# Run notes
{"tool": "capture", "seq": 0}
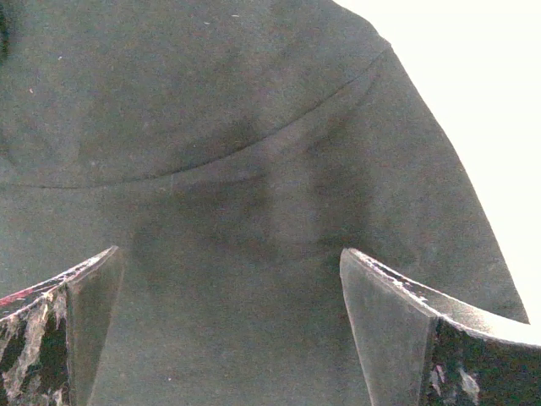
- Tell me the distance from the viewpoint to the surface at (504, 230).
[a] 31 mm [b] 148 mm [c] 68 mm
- b
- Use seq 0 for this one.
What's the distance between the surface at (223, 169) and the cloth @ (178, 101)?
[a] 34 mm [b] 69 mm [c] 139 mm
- a
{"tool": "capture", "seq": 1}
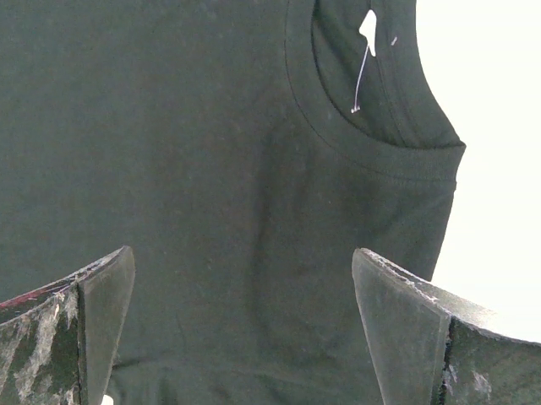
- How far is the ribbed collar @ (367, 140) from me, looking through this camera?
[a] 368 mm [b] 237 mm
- b
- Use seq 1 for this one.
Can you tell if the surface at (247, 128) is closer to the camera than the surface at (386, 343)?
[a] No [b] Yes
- a
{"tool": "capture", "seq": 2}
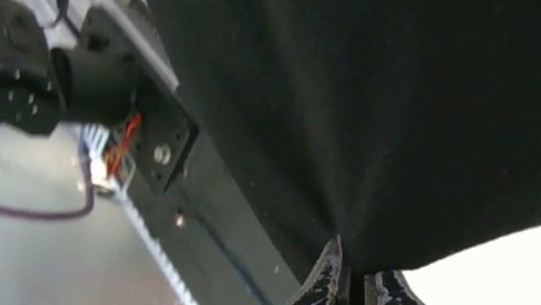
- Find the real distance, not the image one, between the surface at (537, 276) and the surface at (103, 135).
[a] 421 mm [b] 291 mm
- a
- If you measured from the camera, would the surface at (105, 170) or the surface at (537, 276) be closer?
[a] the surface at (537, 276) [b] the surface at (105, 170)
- a
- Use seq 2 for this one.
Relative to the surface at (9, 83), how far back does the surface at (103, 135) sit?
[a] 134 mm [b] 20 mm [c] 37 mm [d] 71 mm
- a
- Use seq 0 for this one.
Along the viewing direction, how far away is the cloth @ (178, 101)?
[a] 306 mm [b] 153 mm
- b
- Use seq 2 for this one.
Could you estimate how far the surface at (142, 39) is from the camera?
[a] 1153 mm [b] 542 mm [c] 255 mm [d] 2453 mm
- b
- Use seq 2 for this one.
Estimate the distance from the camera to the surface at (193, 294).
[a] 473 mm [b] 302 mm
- a
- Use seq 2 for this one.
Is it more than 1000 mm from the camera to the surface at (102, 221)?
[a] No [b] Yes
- a
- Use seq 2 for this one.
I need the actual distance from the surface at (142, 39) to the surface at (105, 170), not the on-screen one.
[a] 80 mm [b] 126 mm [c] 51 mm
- b
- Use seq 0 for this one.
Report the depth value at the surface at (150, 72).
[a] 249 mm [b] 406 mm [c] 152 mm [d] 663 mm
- c
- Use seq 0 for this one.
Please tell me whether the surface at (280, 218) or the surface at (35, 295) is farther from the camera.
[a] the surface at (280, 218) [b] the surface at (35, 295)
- a
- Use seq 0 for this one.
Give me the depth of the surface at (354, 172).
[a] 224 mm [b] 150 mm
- b
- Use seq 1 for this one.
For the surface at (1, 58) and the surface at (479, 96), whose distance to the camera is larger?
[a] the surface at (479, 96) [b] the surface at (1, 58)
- b
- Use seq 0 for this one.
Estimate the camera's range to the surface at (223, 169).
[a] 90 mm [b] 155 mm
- b
